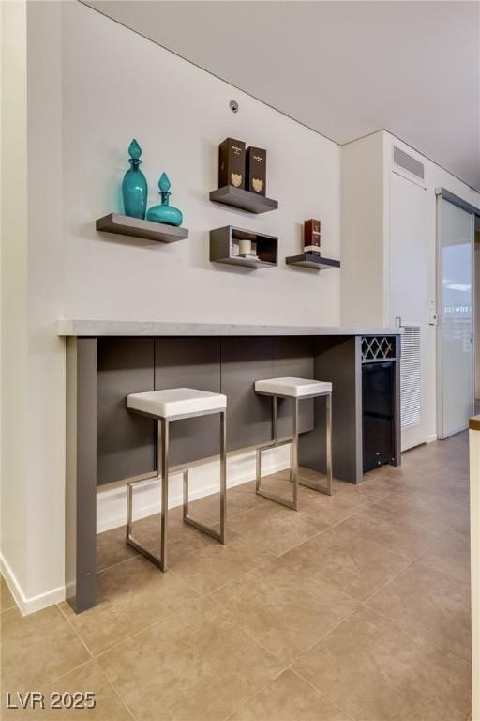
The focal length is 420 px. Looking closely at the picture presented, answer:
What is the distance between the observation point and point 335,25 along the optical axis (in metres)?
2.31

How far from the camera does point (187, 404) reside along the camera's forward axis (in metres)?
1.89

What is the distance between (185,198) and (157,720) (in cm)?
244

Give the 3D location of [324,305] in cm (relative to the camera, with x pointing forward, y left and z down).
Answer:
(360, -73, -47)

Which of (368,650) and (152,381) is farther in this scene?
(152,381)

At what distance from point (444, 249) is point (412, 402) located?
166 cm

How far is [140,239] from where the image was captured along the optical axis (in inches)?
92.0

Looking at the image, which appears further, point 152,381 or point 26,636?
point 152,381

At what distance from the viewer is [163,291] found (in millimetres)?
2461

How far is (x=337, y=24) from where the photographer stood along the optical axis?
90.7 inches

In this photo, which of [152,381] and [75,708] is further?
[152,381]

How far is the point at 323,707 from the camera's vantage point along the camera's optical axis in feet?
3.85

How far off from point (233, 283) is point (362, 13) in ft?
5.33

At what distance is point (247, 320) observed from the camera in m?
2.96

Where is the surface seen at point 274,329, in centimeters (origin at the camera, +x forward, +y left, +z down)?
(234, -19, -17)

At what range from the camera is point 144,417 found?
82.2 inches

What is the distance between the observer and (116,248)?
88.4 inches

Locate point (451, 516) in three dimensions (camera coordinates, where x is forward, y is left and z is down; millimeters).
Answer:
(2416, -1228, 907)

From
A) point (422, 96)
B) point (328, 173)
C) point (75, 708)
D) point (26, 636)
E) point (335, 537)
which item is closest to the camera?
point (75, 708)

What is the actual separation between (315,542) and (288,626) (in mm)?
644

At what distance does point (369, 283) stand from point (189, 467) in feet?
7.16

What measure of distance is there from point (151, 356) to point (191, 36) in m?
1.84

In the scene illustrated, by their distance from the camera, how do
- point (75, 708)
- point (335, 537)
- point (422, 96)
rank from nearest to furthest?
1. point (75, 708)
2. point (335, 537)
3. point (422, 96)
